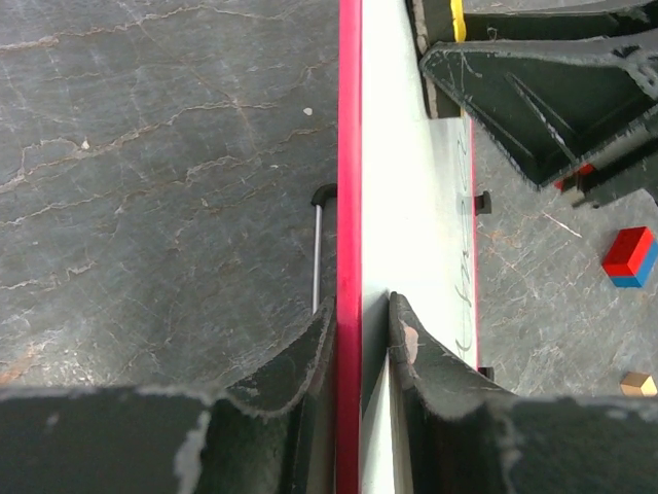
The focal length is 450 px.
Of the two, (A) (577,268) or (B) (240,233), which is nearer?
(B) (240,233)

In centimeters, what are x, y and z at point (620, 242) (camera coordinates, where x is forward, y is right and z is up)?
(49.9, 34.9, 0.6)

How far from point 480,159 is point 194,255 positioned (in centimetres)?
28.5

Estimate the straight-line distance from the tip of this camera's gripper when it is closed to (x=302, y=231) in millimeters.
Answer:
205

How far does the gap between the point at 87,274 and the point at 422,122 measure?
224 millimetres

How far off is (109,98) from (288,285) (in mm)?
173

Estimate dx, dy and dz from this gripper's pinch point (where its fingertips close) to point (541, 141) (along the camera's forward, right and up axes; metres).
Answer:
(0.040, 0.082, 0.066)

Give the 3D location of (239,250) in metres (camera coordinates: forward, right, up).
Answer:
(0.328, -0.064, -0.003)

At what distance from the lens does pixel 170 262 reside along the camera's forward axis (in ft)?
1.015

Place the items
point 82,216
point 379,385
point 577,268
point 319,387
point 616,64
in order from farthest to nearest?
point 577,268 > point 82,216 > point 616,64 > point 379,385 > point 319,387

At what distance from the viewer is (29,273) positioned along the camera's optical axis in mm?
278

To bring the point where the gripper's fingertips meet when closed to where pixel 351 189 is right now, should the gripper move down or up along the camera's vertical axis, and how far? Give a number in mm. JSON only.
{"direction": "up", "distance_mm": 35}

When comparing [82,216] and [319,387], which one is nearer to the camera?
[319,387]

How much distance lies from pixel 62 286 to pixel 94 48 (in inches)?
6.07

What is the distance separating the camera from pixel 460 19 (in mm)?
193

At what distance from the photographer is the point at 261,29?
13.76 inches

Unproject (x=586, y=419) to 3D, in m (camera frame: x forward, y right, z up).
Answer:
(0.031, 0.019, -0.013)

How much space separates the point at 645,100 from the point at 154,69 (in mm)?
294

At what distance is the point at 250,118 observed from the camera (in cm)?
34.0

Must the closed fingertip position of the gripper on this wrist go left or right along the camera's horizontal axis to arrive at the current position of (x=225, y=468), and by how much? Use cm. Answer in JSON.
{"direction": "left", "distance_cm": 2.1}

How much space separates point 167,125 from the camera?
31.6 cm

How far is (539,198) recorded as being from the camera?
46.0 cm

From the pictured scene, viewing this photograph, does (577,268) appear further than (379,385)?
Yes

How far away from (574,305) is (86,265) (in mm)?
463

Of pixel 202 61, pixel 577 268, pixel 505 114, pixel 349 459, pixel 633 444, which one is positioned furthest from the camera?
pixel 577 268

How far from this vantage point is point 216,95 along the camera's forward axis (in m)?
0.331

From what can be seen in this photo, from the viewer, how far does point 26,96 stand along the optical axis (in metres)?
0.285
